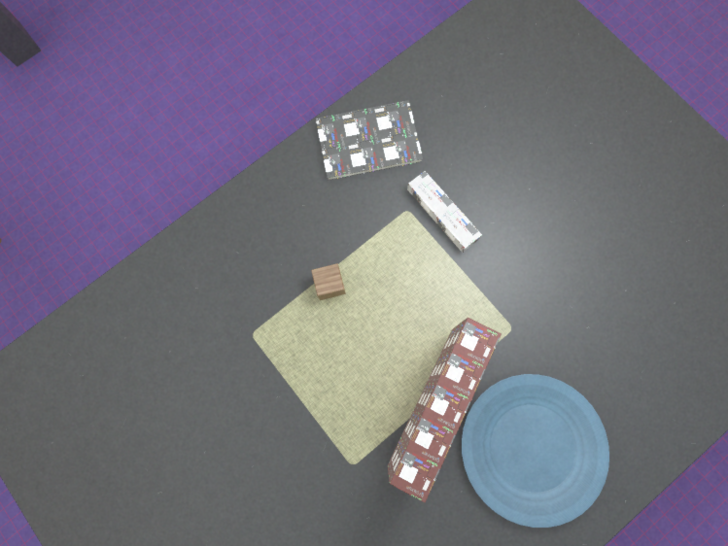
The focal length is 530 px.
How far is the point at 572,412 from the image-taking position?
0.99 m

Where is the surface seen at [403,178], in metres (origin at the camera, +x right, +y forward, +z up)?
(0.083, 1.110, 0.198)

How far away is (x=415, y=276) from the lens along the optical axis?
106.6cm

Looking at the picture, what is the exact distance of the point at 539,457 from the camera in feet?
3.23

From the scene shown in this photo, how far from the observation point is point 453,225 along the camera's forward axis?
1048mm

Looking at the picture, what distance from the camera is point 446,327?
1043 mm

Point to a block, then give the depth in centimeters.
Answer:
(328, 282), 101.4 centimeters

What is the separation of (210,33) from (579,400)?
1.85 meters

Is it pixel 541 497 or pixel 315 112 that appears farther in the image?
pixel 315 112

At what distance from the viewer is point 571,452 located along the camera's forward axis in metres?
0.99

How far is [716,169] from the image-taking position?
1.10 metres

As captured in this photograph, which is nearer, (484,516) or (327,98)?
(484,516)

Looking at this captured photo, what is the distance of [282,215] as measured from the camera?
1.10 metres

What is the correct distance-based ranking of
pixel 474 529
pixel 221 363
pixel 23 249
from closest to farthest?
pixel 474 529
pixel 221 363
pixel 23 249

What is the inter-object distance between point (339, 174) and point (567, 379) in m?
0.60

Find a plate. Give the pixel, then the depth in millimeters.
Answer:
(535,451), 988 millimeters

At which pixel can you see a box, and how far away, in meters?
(443, 211), 1.055 meters

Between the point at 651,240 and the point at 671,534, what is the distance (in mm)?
1092

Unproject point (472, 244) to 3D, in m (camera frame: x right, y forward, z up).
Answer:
(0.220, 1.075, 0.058)

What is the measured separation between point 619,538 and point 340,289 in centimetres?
129.6
